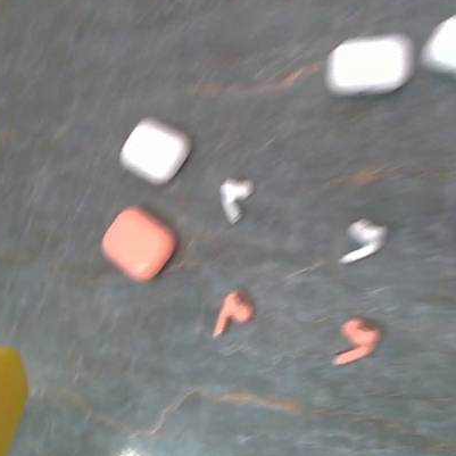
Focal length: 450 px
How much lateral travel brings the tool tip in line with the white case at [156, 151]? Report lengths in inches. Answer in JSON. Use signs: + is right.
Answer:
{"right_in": -2.9}
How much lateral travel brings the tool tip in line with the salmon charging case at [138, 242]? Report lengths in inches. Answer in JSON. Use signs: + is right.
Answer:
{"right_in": -3.3}
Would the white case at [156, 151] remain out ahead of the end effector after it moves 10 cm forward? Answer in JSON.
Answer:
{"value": true}
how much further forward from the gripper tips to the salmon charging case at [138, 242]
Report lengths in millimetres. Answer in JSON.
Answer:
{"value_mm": 233}
